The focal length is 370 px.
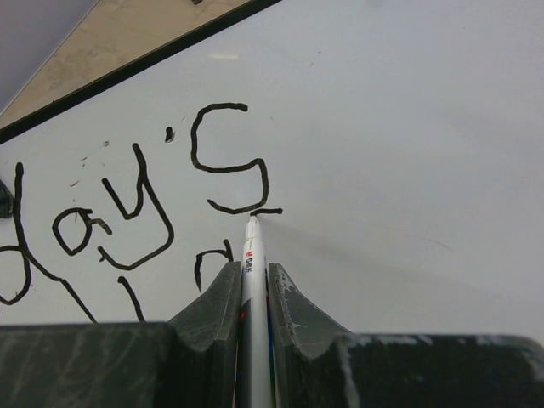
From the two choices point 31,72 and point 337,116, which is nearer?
point 337,116

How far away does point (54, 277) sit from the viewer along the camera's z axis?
180 mm

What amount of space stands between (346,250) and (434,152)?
65 millimetres

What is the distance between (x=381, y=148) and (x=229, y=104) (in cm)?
7.4

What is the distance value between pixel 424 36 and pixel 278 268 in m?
0.118

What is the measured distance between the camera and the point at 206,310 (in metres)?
0.092

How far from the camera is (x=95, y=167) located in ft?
0.544

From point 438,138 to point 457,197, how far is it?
0.034 meters

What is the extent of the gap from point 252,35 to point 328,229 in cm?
9.7

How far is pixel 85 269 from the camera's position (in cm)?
18.1

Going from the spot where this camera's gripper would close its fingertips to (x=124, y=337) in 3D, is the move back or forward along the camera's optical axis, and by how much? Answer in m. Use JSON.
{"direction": "back", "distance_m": 0.114}

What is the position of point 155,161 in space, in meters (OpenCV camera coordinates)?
(-0.053, -0.020, 0.168)

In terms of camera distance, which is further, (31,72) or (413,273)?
(31,72)

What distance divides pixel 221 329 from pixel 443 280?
0.545ft

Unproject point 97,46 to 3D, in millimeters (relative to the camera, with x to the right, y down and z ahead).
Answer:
(-280, -253, 582)

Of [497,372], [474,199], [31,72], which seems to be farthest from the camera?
[31,72]

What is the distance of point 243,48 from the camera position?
15.6 cm

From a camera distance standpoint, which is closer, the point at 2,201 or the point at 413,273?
the point at 2,201

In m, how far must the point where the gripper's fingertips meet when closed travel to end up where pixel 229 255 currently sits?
0.042

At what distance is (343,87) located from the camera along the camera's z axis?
166 millimetres

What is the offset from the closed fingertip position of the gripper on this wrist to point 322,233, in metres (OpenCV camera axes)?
(0.032, -0.013, 0.041)

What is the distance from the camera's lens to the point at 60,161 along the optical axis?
6.43 inches

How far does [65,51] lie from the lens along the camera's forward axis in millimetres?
598

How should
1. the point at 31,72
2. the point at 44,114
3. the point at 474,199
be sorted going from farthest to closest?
1. the point at 31,72
2. the point at 474,199
3. the point at 44,114

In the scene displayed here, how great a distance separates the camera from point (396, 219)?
191 millimetres

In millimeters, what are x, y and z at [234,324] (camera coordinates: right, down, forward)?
(-9, 29, 88)

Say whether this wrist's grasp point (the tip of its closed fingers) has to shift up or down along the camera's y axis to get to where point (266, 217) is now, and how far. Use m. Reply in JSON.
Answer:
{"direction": "up", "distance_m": 0.022}
